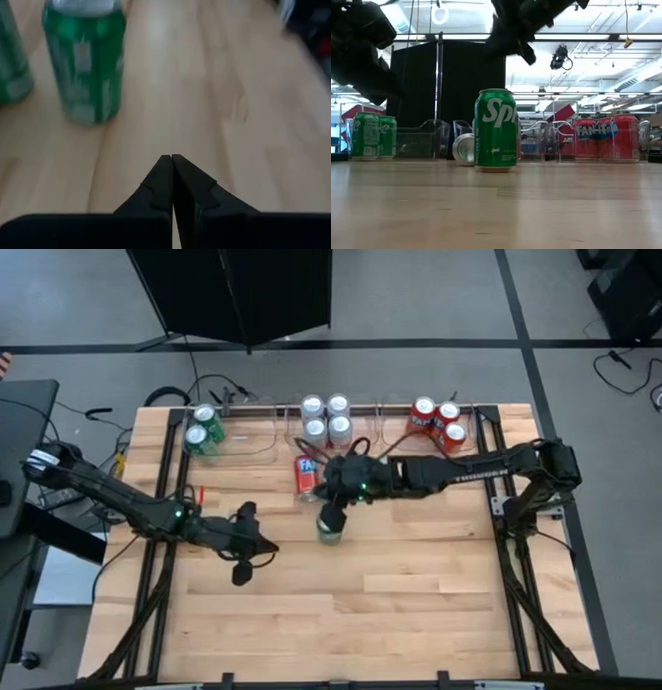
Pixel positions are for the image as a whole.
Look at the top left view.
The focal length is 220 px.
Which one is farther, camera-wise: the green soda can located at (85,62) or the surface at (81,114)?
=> the surface at (81,114)
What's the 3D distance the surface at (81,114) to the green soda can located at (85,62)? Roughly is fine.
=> 6 centimetres
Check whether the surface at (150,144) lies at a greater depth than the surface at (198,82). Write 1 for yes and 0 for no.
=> 0
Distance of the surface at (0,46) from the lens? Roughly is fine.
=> 18 centimetres
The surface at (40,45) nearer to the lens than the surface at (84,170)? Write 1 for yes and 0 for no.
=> 0
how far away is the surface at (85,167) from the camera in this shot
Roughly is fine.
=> 21 centimetres
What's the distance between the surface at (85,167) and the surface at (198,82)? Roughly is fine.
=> 19 centimetres
